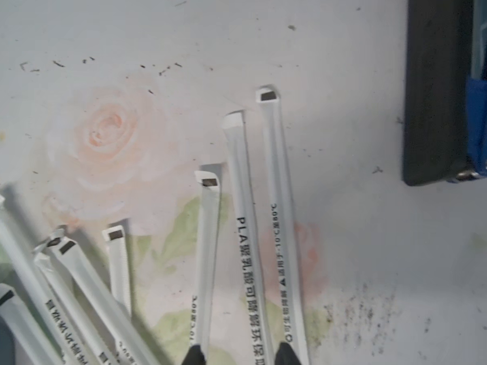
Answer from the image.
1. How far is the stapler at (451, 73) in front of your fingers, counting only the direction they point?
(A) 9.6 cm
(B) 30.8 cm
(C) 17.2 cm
(A) 9.6 cm
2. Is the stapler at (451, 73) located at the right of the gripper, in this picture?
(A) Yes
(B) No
(A) Yes
